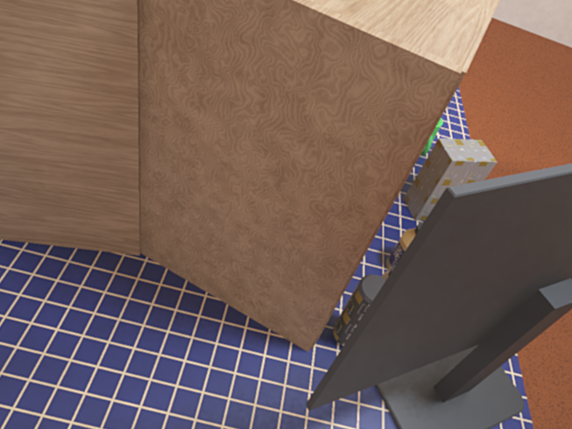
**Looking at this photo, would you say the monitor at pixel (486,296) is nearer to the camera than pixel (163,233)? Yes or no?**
yes

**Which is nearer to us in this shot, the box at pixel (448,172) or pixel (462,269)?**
pixel (462,269)

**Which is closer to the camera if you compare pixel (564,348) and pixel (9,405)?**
pixel (9,405)

